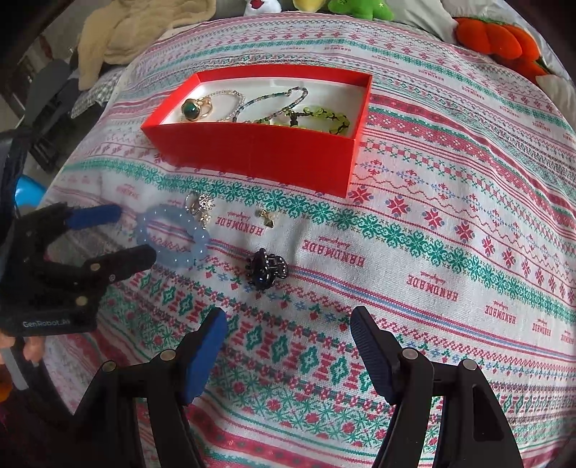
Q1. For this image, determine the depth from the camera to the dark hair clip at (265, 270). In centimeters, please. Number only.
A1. 13.3

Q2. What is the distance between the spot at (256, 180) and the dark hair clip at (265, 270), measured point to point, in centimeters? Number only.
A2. 7.8

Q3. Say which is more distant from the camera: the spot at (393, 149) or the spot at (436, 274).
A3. spot at (393, 149)

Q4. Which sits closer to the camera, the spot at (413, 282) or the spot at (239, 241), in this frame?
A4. spot at (413, 282)

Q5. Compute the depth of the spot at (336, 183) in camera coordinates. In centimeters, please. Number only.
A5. 14.3

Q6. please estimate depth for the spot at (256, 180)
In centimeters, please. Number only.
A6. 17.0

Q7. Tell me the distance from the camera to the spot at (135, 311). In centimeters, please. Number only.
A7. 14.1

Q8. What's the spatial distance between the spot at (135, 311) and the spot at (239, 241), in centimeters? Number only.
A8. 10.3

